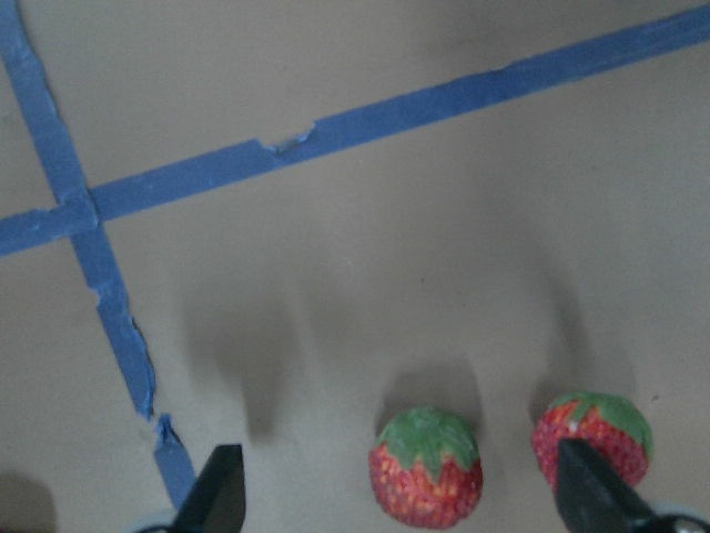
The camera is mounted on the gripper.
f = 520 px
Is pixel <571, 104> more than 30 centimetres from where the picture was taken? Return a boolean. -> False
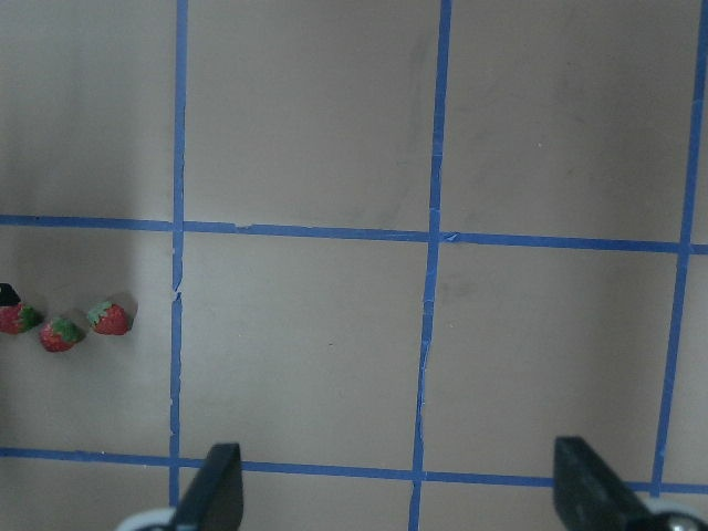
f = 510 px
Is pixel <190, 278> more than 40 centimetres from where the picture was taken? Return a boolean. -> True
